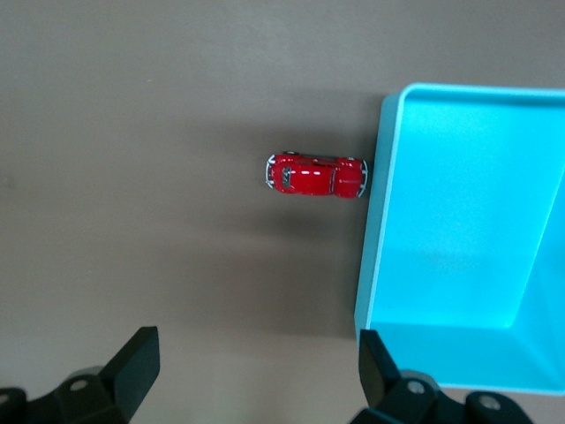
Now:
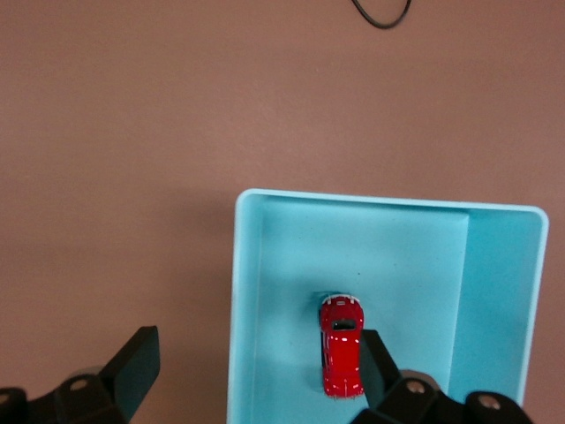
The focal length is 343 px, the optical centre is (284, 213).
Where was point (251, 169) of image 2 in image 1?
[374, 67]
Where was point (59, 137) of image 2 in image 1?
[179, 37]
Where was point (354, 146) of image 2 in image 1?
[479, 40]
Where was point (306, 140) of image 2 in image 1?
[432, 35]
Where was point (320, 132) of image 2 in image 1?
[446, 25]
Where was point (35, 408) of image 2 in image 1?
on the gripper
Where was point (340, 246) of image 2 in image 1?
[453, 142]
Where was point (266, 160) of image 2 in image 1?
[389, 57]
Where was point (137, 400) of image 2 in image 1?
on the gripper
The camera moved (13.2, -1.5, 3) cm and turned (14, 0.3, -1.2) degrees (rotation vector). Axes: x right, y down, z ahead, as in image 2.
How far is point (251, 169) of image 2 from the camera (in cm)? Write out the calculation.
In image 1: (374, 67)
Lens distortion: small
Corrected for the turn = (374, 67) rotated by (-14, -0.3, 1.2) degrees = (368, 160)
Parallax in x = 368 - 251 = 117 px
Pixels from centre = 368 - 284 = 84 px
Depth = (focal length × move right - pixels from centre × move ahead) / parallax = (343 × 13.2 - 84 × 3) / 117 = (4527.6 - 252) / 117 = 4275.6 / 117 = 36.5 cm
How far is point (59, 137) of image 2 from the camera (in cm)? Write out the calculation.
In image 1: (179, 37)
Lens distortion: small
Corrected for the turn = (179, 37) rotated by (-14, -0.3, 1.2) degrees = (189, 131)
Parallax in x = 189 - 59 = 130 px
Pixels from centre = 189 - 284 = -95 px
Depth = (focal length × move right - pixels from centre × move ahead) / parallax = (343 × 13.2 - (-95) × 3) / 130 = (4527.6 - (-285)) / 130 = 4812.6 / 130 = 37.0 cm
